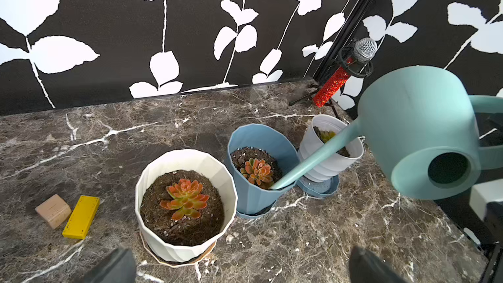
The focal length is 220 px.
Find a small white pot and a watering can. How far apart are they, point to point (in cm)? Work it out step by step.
Small white pot: at (186, 159), depth: about 35.2 cm
Watering can: at (416, 123), depth: about 27.3 cm
Offset in the image plane: about 30.8 cm
Depth offset = 35.2 - 27.3 = 7.9 cm
Distance = sqrt(offset in the image plane^2 + depth offset^2) = sqrt(30.8^2 + 7.9^2) = 31.8 cm
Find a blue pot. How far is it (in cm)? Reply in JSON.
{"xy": [252, 135], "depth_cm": 44.3}
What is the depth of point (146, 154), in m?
0.460
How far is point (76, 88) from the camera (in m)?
0.482
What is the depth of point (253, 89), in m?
0.736
